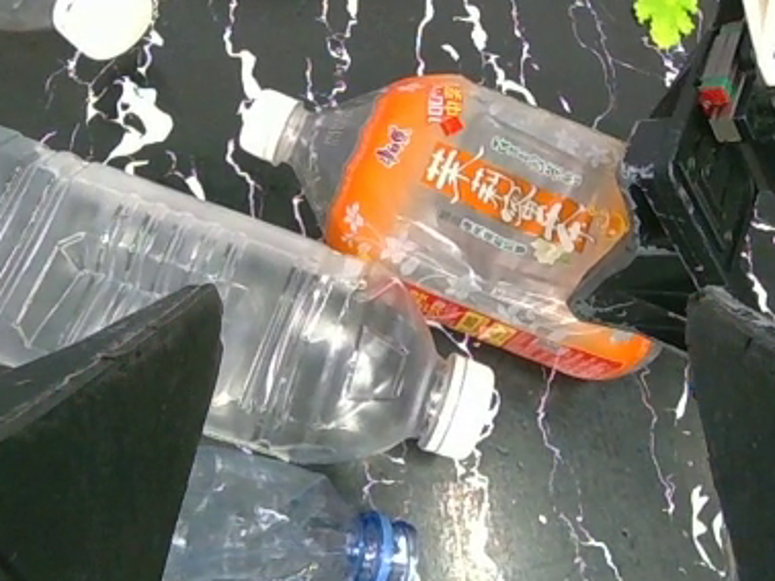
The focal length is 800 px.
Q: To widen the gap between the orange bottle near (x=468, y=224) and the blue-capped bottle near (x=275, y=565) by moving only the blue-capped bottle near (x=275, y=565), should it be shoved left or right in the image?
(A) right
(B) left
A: B
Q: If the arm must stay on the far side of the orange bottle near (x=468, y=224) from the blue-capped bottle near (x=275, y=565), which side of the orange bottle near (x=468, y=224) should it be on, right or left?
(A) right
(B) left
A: A
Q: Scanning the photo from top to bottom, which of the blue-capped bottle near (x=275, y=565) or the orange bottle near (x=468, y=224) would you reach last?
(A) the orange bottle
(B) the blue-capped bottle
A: B
